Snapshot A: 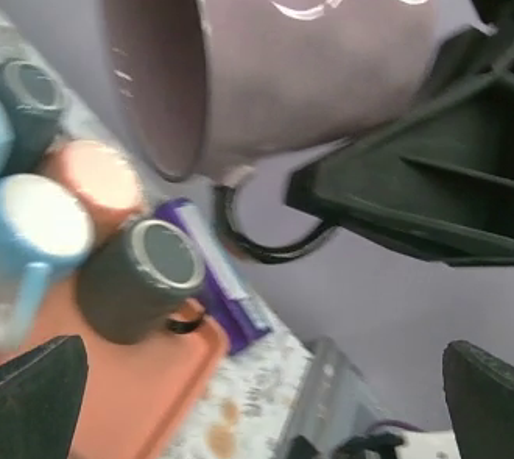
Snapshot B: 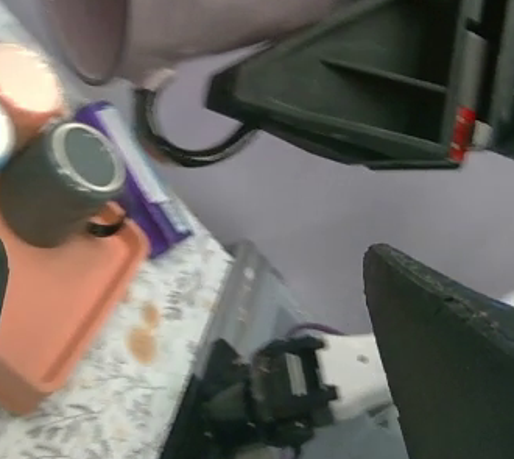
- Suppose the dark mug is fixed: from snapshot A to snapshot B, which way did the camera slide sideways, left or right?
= right
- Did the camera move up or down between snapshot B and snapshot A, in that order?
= up
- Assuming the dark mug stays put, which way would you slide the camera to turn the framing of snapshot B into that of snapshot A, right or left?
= left
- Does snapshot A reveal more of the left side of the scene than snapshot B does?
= yes
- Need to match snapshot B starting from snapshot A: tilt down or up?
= down
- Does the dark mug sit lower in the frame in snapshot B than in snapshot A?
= no
